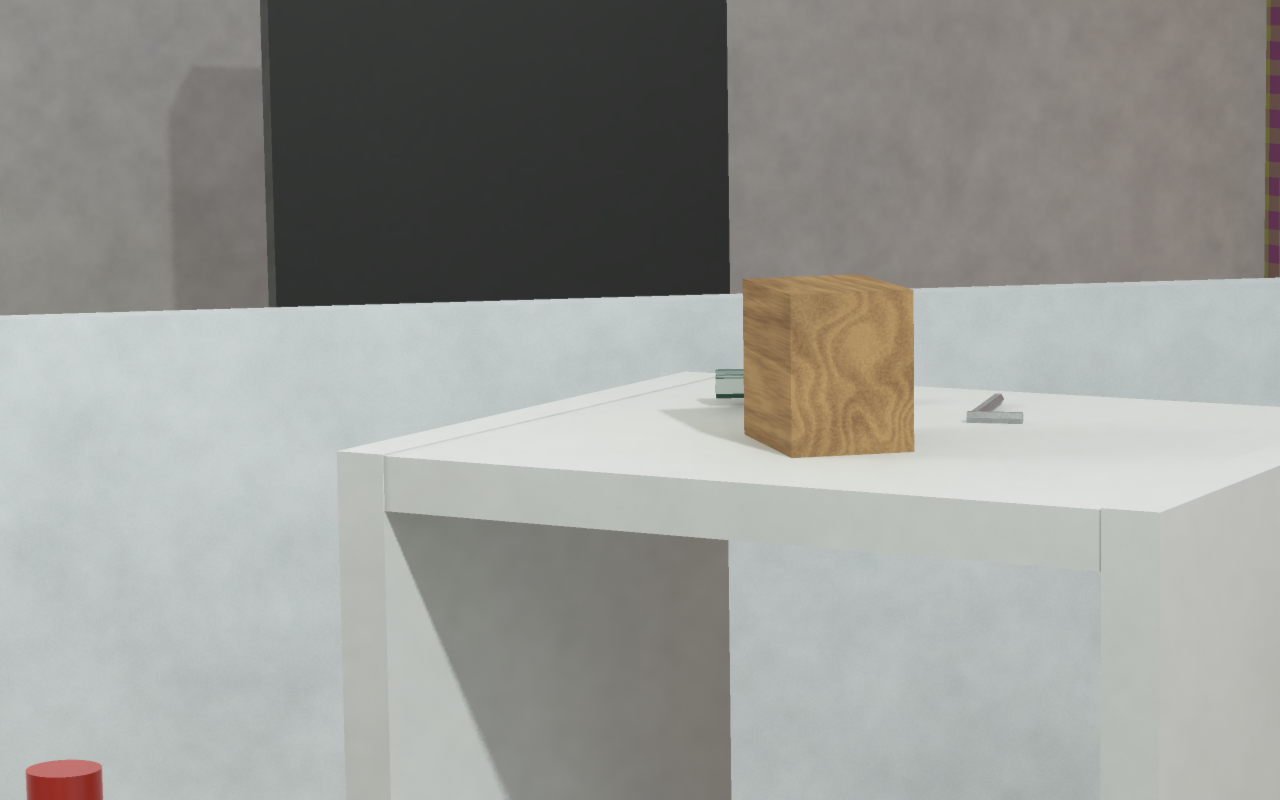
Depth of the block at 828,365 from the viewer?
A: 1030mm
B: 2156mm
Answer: A: 1030mm
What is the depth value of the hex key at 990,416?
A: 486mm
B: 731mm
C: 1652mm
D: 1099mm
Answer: D: 1099mm
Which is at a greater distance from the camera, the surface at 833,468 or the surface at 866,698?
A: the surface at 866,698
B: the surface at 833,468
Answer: A: the surface at 866,698
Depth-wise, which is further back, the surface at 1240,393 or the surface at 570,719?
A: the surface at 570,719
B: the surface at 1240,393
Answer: B: the surface at 1240,393
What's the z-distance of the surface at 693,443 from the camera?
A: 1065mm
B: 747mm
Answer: A: 1065mm
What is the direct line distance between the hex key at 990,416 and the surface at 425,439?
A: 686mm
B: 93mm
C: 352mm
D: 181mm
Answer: D: 181mm
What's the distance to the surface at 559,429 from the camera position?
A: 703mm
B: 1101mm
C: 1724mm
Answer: B: 1101mm
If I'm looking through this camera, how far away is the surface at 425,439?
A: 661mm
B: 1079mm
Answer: B: 1079mm
